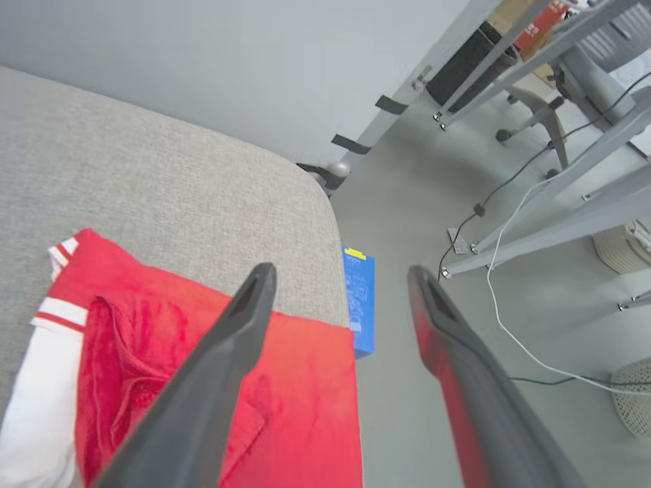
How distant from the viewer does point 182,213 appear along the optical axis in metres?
0.27

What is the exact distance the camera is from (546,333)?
3.963ft

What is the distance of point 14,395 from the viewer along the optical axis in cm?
16.2

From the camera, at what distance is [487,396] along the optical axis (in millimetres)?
65

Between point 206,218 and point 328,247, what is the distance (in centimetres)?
13.0

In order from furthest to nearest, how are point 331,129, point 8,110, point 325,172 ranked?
point 325,172, point 331,129, point 8,110

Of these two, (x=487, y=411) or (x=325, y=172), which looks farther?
(x=325, y=172)

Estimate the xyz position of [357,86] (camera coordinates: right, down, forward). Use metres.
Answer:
(0.045, -0.221, 0.464)

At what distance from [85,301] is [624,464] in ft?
5.43

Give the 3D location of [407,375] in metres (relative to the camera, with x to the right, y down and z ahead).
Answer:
(0.195, 0.314, 0.790)

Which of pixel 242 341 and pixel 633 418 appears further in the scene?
pixel 633 418

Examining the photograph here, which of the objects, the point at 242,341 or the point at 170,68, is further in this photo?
the point at 170,68

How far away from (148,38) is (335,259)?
35.3cm

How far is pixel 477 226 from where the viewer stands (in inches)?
53.33

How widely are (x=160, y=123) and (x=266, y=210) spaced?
0.13m

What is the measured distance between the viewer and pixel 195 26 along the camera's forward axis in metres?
0.39

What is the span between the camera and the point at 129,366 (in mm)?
173

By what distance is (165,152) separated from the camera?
292 millimetres

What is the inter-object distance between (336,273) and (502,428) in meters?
0.29

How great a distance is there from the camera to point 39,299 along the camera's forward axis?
19.4 centimetres

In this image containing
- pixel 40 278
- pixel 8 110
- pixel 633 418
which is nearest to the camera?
pixel 40 278

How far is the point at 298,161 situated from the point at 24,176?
419 mm

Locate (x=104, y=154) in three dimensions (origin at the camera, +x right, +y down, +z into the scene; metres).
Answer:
(-0.174, -0.071, 0.259)
